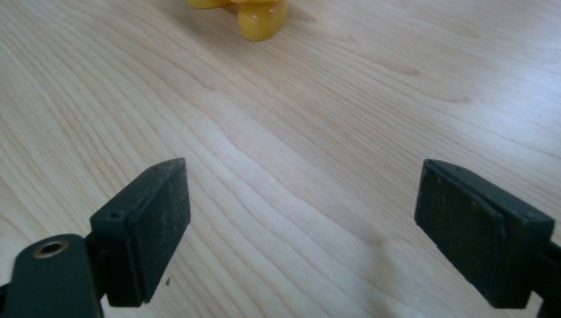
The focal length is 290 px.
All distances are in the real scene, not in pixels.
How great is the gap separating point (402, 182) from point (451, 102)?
62mm

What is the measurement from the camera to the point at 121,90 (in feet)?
0.60

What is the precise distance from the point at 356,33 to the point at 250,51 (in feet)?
0.25

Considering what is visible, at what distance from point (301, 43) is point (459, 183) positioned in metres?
0.15

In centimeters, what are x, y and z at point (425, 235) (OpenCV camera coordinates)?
(6.4, 3.3, 12.6)

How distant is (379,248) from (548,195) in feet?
0.28

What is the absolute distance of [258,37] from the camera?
199mm

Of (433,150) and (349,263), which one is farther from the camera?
(433,150)

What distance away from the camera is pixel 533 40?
0.18 metres

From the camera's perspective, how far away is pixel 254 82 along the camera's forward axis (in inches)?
7.09

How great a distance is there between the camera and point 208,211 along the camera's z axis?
137 millimetres

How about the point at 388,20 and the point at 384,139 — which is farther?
the point at 388,20

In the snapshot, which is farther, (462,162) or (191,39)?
(191,39)

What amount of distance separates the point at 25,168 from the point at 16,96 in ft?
0.21

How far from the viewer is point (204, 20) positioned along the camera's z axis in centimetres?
21.7

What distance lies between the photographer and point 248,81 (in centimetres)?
18.1

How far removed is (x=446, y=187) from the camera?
82mm

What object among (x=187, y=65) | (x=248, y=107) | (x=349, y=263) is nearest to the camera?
(x=349, y=263)

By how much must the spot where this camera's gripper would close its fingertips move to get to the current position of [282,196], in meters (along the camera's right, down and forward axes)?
(-0.007, 0.010, 0.027)

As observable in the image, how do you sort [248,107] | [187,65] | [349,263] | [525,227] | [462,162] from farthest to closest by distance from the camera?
[187,65]
[248,107]
[462,162]
[349,263]
[525,227]

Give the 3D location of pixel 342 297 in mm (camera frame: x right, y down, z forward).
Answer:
(25, 56, 115)

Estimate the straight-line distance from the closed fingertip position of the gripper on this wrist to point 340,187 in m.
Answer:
0.04

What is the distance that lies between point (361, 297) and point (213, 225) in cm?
7.1

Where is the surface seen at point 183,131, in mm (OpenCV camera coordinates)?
(-54, -16, 163)

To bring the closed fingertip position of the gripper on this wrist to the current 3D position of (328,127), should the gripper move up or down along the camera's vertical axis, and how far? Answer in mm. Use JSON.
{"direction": "up", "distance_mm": 26}

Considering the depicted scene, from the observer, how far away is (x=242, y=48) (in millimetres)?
198

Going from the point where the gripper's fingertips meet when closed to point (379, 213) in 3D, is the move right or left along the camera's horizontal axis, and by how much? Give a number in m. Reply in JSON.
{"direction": "right", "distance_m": 0.037}
